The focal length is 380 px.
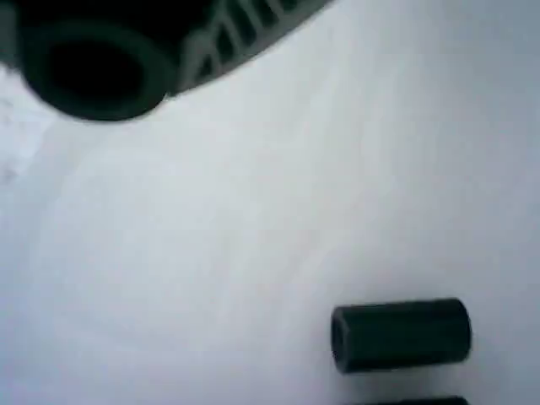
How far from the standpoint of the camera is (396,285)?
259mm

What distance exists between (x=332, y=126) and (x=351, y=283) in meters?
0.105

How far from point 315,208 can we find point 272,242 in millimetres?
37

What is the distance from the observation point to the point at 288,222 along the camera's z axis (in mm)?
251

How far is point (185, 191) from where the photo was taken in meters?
0.245

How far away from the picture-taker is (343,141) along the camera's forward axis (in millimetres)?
244

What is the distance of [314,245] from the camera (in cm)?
25.4

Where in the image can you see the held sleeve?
[93, 74]

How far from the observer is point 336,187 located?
0.249 m

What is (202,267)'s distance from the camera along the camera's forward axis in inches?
9.97

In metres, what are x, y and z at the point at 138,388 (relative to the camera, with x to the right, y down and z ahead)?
(-0.096, 0.127, 0.262)

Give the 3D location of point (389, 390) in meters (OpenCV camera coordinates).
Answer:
(0.078, 0.133, 0.270)

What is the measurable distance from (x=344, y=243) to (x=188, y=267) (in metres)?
0.105

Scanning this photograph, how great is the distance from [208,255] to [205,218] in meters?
0.025

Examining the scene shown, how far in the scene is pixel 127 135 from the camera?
0.780 ft
